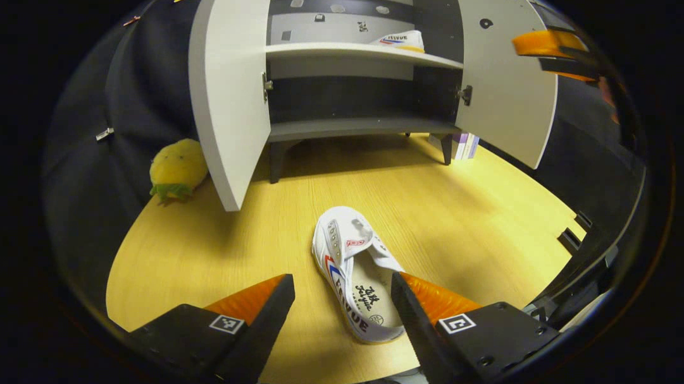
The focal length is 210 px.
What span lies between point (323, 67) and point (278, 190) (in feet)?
1.484

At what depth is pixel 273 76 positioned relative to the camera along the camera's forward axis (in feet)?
1.620

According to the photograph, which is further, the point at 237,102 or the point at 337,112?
the point at 337,112

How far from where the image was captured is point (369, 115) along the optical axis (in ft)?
1.523

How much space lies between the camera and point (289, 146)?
393 millimetres

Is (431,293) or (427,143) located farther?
(427,143)

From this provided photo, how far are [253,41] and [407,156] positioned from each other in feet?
1.619

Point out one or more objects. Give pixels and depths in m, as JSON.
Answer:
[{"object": "white canvas shoe", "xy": [358, 273], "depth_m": 0.227}, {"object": "wooden worktop", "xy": [481, 218], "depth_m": 0.333}]

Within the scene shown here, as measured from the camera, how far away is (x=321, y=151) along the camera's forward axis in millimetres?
555

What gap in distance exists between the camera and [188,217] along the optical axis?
0.308 meters

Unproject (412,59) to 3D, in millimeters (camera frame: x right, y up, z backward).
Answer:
(174, 361, -366)

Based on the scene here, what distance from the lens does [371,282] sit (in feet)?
0.712

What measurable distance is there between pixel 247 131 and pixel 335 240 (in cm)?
17.9

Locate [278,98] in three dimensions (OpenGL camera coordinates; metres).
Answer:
(-0.198, 0.326, -0.543)

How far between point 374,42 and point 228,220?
60.9 centimetres

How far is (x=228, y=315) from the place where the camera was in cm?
7.9

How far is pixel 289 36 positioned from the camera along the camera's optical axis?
42.2 cm

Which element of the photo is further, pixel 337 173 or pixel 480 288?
pixel 337 173
